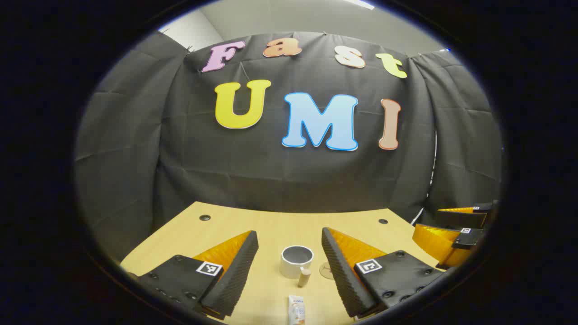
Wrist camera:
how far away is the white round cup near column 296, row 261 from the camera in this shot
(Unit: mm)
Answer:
The estimated depth of the white round cup near column 296, row 261 from the camera is 291 mm.
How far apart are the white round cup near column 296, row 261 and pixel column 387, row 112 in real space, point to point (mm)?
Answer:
Taking depth into account, the white round cup near column 296, row 261 and pixel column 387, row 112 are 861 mm apart.
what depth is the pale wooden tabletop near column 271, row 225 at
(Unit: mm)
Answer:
The pale wooden tabletop near column 271, row 225 is at a depth of 558 mm.
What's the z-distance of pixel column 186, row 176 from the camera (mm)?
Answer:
The scene depth at pixel column 186, row 176 is 674 mm.
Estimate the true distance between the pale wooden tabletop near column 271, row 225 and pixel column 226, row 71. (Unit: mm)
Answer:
A straight line from the pale wooden tabletop near column 271, row 225 to pixel column 226, row 71 would be 927 mm long.
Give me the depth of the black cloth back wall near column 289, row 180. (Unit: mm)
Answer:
The black cloth back wall near column 289, row 180 sits 687 mm from the camera.
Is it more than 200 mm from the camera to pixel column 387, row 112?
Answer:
yes
